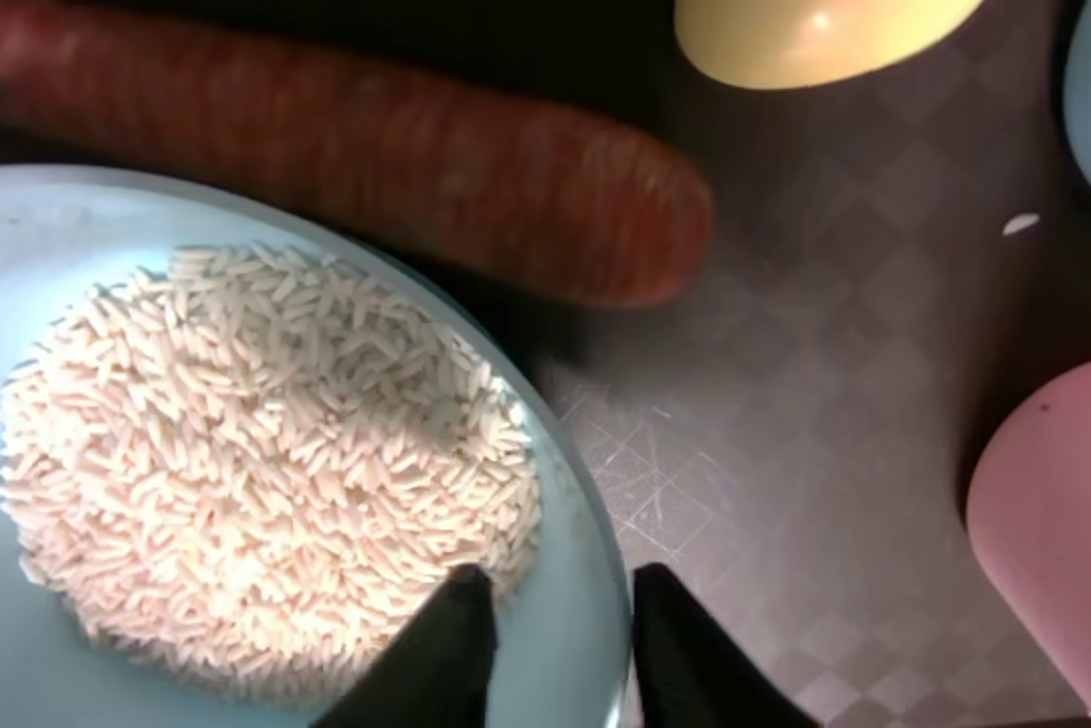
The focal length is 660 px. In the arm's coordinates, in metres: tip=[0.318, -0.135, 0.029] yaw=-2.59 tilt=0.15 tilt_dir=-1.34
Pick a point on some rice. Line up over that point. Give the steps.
Rice: at (269, 458)
Where the gripper would land: (542, 514)
Gap right in the image ≈ -0.049 m
Gap up in the image ≈ 0.008 m
Image right, in the arm's axes = (cos(yaw), sin(yaw)) = (cos(-2.59), sin(-2.59)) = (-0.852, -0.524)
Image up, in the arm's axes = (-sin(yaw), cos(yaw)) = (0.524, -0.852)
Move = gap right × image right + gap up × image up = -0.049 × (-0.852, -0.524) + 0.008 × (0.524, -0.852) = (0.046, 0.019) m
Target = tip + move = (0.318, -0.135) + (0.046, 0.019) = (0.364, -0.116) m
Distance to move = √(0.046² + 0.019²) = 0.050 m
Lined up to begin with (within 0.02 m)? 0.050 ≥ 0.02, so no
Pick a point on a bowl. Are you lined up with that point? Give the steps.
Bowl: at (21, 233)
Where the gripper would land: (542, 514)
Gap right in the image ≈ -0.078 m
Gap up in the image ≈ 0.049 m
Image right, in the arm's axes = (cos(yaw), sin(yaw)) = (cos(-2.59), sin(-2.59)) = (-0.852, -0.524)
Image up, in the arm's axes = (-sin(yaw), cos(yaw)) = (0.524, -0.852)
Move = gap right × image right + gap up × image up = -0.078 × (-0.852, -0.524) + 0.049 × (0.524, -0.852) = (0.092, -0.001) m
Target = tip + move = (0.318, -0.135) + (0.092, -0.001) = (0.410, -0.136) m
Distance to move = √(0.092² + (-0.001)²) = 0.092 m
Lined up (within 0.02 m)? 0.092 ≥ 0.02, so no
